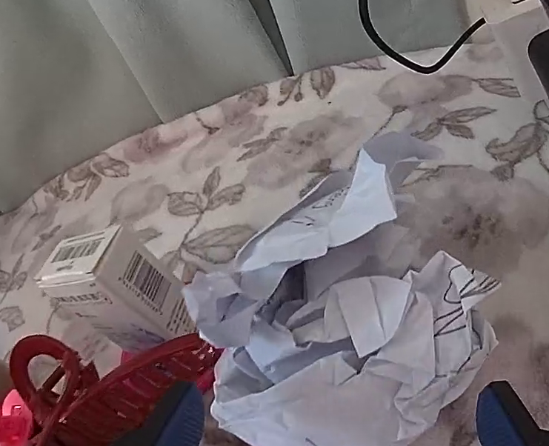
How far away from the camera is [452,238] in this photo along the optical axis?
0.604ft

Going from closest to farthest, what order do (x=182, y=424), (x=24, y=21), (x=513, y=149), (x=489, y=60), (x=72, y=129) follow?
(x=182, y=424)
(x=513, y=149)
(x=489, y=60)
(x=24, y=21)
(x=72, y=129)

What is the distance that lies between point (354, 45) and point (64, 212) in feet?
0.932

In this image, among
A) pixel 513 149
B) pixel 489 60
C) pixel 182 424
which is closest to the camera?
pixel 182 424

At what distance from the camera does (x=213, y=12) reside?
0.898 feet

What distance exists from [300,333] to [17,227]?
1.347 feet

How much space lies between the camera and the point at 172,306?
18.5cm

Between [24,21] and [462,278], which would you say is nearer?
[462,278]

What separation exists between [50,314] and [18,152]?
190 mm

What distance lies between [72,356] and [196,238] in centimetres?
11.0

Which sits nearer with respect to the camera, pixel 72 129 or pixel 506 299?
pixel 506 299

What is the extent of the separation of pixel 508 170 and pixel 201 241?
0.556 ft

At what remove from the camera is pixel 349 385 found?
4.53 inches

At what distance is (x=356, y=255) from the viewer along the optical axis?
0.120 metres

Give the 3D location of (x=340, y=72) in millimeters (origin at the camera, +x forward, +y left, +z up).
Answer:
(309, -44, 108)

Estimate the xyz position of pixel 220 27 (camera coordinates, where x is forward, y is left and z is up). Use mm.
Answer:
(284, 39, 130)

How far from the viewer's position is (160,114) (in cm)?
34.8

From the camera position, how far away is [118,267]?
0.164 meters

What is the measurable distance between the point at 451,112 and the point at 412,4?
0.093 m

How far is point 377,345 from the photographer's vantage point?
0.113 m

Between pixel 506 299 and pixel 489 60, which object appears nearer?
pixel 506 299

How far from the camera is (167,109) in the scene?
345 millimetres

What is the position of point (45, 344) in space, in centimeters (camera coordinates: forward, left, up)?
(17.3, 10.0, -4.9)
